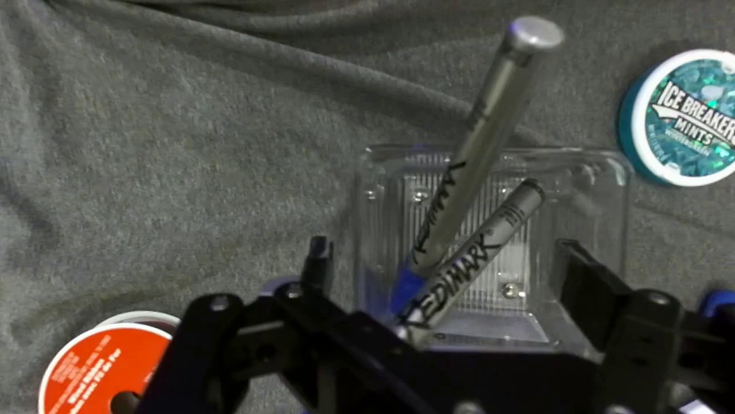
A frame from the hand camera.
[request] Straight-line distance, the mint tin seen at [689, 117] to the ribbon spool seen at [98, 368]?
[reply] Straight-line distance, the mint tin seen at [689, 117] to the ribbon spool seen at [98, 368]: 0.376 meters.
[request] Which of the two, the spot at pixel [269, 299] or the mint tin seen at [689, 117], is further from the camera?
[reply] From the camera's viewpoint, the farther of the spot at pixel [269, 299] and the mint tin seen at [689, 117] is the mint tin seen at [689, 117].
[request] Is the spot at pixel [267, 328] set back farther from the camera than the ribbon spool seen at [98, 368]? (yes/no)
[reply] No
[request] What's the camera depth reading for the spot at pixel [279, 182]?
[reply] Seen from the camera, the spot at pixel [279, 182] lies at a depth of 0.256 meters.
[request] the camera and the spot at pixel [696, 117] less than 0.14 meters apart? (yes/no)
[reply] No
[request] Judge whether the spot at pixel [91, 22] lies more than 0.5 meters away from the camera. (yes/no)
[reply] No
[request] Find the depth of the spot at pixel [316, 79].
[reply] The z-distance from the camera to the spot at pixel [316, 79] is 0.249 meters.
